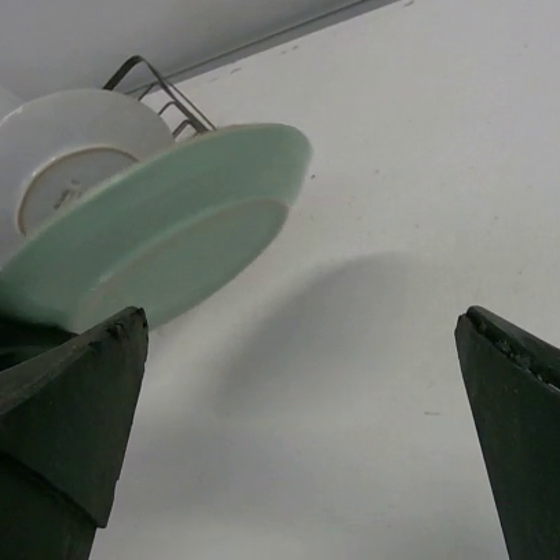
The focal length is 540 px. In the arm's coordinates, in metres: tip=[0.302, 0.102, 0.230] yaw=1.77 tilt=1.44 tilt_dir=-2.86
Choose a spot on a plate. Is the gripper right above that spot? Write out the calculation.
Plate: pixel (153, 240)
Going straight down, the gripper lands at: (527, 457)
Gap right in the picture ≈ -0.092 m
Gap up in the picture ≈ 0.069 m
Picture right, in the arm's axes = (cos(yaw), sin(yaw)) = (cos(1.77), sin(1.77)) = (-0.198, 0.980)
Picture up, in the arm's axes = (-sin(yaw), cos(yaw)) = (-0.980, -0.198)
Move = gap right * picture right + gap up * picture up = -0.092 * (-0.198, 0.980) + 0.069 * (-0.980, -0.198) = (-0.049, -0.104) m
Target = tip + move = (0.302, 0.102) + (-0.049, -0.104) = (0.253, -0.002) m
Length of the move = sqrt((-0.049)^2 + (-0.104)^2) = 0.115 m
Lined up (within 0.02 m)? 0.115 >= 0.02, so no
